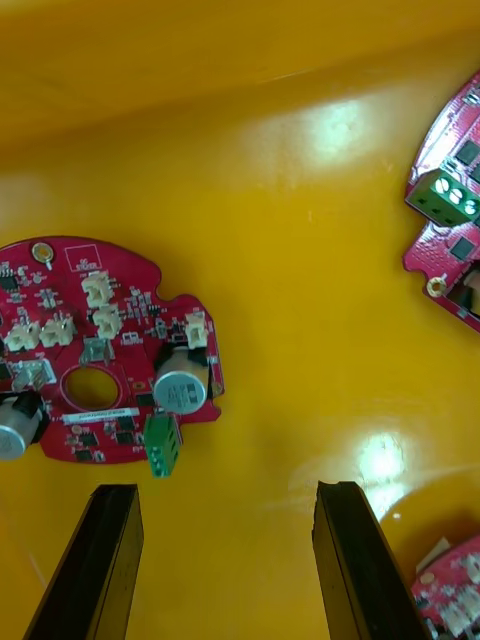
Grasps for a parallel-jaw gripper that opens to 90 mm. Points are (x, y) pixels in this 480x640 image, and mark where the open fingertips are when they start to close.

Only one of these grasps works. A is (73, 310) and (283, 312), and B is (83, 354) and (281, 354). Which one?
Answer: B

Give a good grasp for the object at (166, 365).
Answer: [[122, 355], [242, 354]]

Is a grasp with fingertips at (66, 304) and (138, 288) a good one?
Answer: Yes

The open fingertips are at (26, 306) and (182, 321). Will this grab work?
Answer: No

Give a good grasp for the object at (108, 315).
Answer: [[59, 309], [150, 297]]

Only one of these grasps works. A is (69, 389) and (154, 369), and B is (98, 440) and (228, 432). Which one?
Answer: B

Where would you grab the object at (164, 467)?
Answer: [[124, 445], [206, 433]]

